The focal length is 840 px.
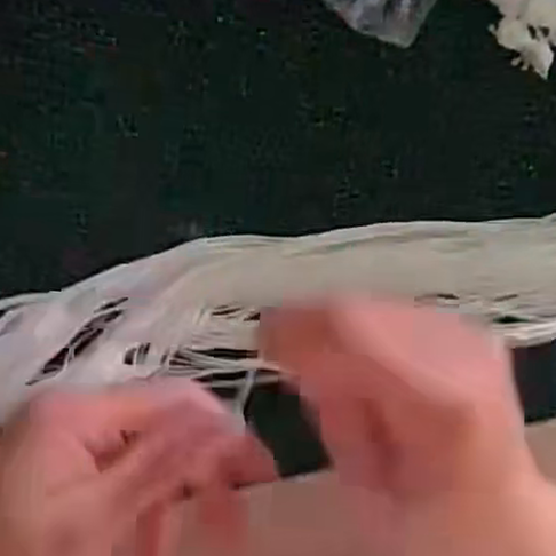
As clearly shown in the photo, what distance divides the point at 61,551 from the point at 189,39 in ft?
0.91

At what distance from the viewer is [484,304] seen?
0.41 m

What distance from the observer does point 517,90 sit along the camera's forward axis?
44.7 cm

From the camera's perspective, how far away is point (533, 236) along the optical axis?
41.5 cm

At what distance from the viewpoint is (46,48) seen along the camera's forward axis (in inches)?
16.42

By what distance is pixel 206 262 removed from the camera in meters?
0.39

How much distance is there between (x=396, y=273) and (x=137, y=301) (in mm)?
123

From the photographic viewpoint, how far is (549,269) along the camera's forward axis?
411 mm

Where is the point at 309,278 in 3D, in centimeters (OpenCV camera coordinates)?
(1.5, 0.1, 40.0)

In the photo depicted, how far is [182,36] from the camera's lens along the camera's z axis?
16.91 inches

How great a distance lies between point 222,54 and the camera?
0.43m

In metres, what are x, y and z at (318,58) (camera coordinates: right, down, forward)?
(0.021, -0.111, 0.440)

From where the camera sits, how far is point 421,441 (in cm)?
23.0

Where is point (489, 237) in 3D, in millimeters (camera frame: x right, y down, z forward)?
(103, -19, 414)

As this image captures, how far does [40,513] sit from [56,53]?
0.26 metres
